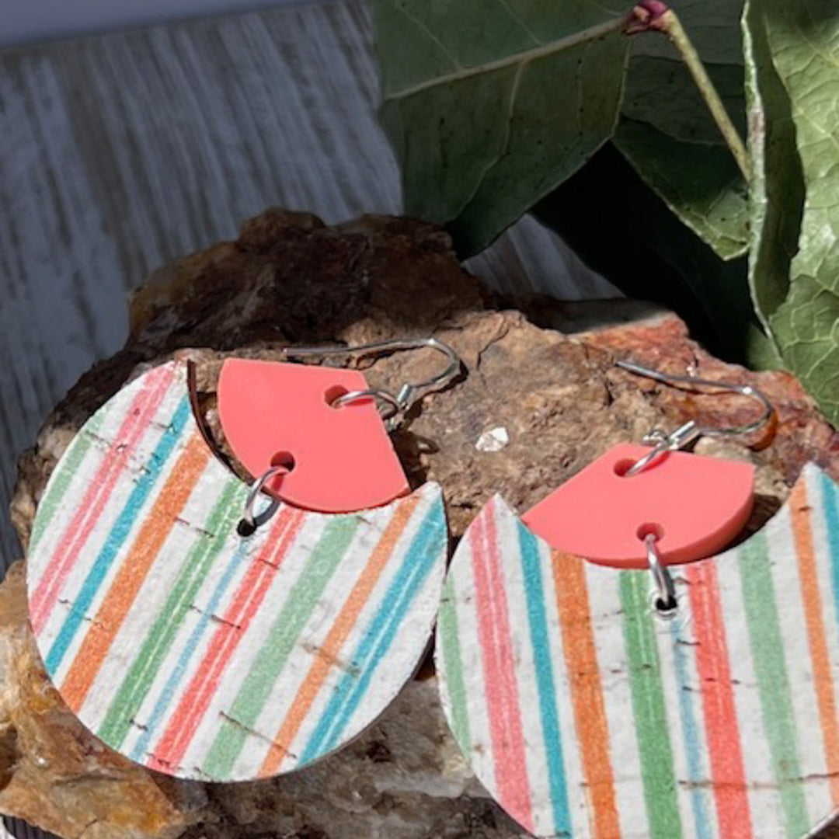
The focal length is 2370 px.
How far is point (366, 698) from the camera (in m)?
0.216
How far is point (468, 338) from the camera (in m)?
0.247
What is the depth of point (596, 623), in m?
0.214
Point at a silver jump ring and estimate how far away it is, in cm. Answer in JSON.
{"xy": [660, 579], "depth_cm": 21.3}
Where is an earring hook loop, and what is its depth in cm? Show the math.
Pixel: (407, 388)
Opposite edges: (281, 350), (452, 379)
Apparent size = √((452 - 281)² + (379 - 350)²) = 173 px
Real size ≈ 1.8 cm
Depth = focal length × real size / apparent size = 2370 × 1.8 / 173 = 24.7 cm
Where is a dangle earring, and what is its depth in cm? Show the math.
Pixel: (238, 566)
Opposite edges: (97, 734), (429, 342)
Apparent size = √((429 - 97)² + (734 - 342)²) = 514 px
Real size ≈ 4.8 cm
Depth = focal length × real size / apparent size = 2370 × 4.8 / 514 = 22.1 cm
